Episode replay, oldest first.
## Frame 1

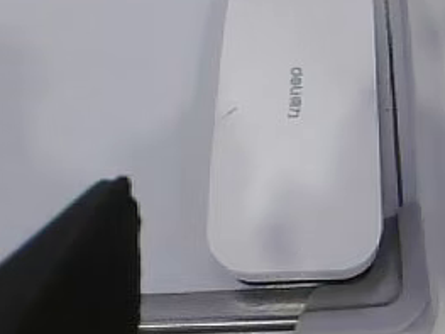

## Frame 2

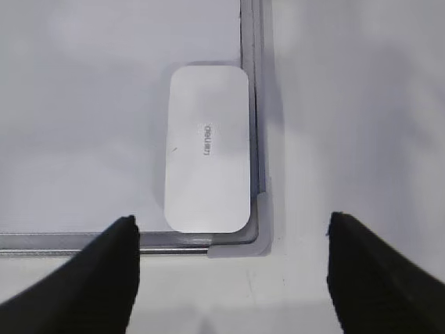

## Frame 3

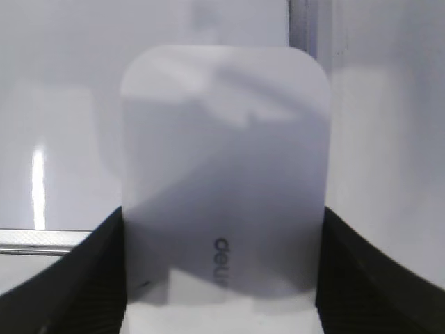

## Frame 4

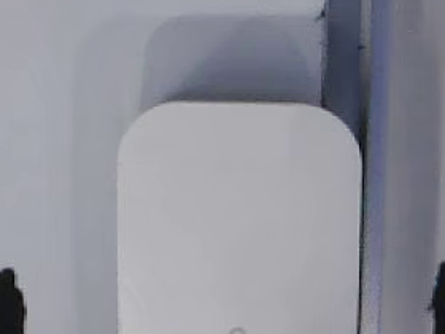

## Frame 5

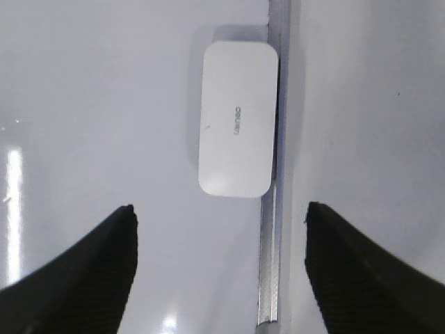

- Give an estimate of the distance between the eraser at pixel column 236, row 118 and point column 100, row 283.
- 8.0 inches.
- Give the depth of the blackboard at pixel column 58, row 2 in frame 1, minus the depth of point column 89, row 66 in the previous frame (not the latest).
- 7.0 inches.
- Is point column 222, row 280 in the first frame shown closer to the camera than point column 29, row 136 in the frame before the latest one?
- No.
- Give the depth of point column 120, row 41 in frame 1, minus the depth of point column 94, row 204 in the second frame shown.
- 2.8 inches.
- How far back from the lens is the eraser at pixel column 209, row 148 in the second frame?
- 11.3 inches.
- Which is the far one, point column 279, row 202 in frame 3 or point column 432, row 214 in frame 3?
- Point column 432, row 214 in frame 3.
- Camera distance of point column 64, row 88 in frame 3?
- 9.8 inches.
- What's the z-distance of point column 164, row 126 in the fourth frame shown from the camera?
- 7.6 inches.
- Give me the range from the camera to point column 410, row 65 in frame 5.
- 12.1 inches.
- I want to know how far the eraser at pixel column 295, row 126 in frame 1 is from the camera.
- 12.2 inches.
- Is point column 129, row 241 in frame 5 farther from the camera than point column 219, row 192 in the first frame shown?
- No.
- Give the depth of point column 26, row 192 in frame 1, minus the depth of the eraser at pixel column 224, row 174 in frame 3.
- 9.7 inches.
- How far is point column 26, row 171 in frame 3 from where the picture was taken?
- 10.0 inches.
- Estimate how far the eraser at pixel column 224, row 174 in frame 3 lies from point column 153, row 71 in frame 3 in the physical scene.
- 1.4 inches.
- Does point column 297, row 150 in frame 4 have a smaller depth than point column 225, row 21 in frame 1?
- Yes.
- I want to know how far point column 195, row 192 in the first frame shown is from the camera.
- 13.2 inches.
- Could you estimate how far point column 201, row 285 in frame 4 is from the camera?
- 7.8 inches.
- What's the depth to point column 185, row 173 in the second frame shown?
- 11.3 inches.
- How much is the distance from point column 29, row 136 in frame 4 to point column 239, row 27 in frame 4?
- 2.6 inches.
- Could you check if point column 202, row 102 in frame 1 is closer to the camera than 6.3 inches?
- No.
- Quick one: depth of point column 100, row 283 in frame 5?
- 3.5 inches.
